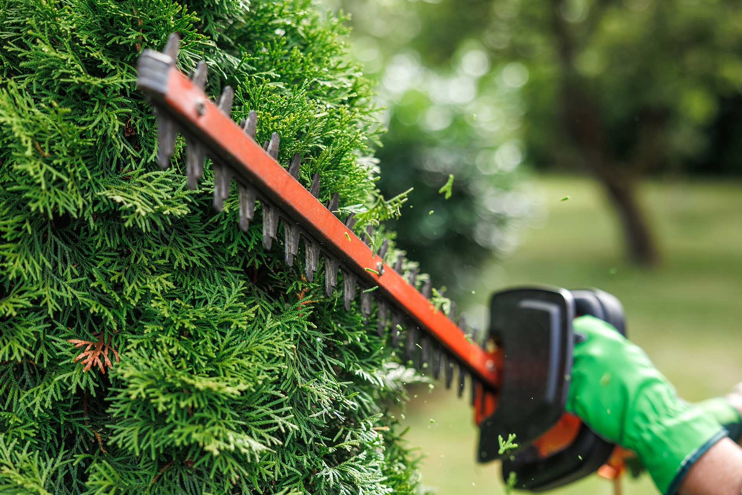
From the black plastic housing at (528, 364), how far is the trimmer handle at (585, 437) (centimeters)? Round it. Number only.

11

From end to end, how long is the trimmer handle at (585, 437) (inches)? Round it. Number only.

9

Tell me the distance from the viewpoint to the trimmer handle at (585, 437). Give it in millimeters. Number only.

986

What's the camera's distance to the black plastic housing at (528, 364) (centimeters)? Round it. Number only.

97

